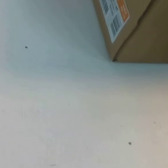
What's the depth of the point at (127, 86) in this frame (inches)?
approx. 16.8 inches

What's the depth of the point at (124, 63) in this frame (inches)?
approx. 17.4 inches

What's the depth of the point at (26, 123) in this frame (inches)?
approx. 14.0 inches

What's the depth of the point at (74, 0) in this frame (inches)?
approx. 18.7 inches

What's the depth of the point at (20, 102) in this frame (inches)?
approx. 14.4 inches

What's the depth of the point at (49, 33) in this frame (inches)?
approx. 16.9 inches

